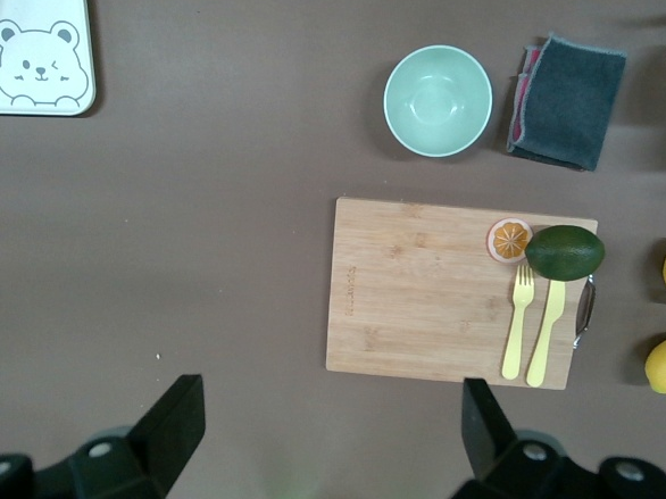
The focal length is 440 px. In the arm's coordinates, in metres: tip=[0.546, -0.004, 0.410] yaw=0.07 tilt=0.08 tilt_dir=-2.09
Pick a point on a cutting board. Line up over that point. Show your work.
Cutting board: pixel (456, 289)
Spot straight below the gripper: (367, 219)
Gap right in the picture ≈ 0.113 m
Gap up in the picture ≈ -0.092 m
Picture right, in the arm's axes = (cos(yaw), sin(yaw)) = (cos(0.07), sin(0.07)) = (0.998, 0.070)
Picture up, in the arm's axes = (-sin(yaw), cos(yaw)) = (-0.070, 0.998)
Move = gap right · picture right + gap up · picture up = 0.113 · (0.998, 0.070) + (-0.092) · (-0.070, 0.998) = (0.119, -0.084) m
Goal = tip + move = (0.546, -0.004) + (0.119, -0.084) = (0.665, -0.088) m
Length of the move = √(0.119² + (-0.084)²) = 0.146 m
Lined up to begin with (within 0.02 m)? 0.146 ≥ 0.02, so no
